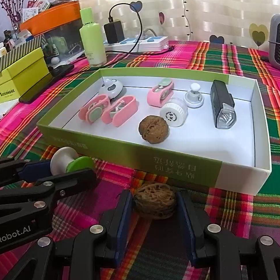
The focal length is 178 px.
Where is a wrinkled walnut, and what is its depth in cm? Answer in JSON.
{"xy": [154, 201], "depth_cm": 11.0}
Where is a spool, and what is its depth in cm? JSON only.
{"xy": [69, 160], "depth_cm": 14.3}
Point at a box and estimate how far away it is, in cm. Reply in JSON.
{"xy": [125, 156], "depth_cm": 14.9}
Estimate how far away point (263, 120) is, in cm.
13.9
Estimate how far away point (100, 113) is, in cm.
21.9
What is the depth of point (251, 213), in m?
0.117
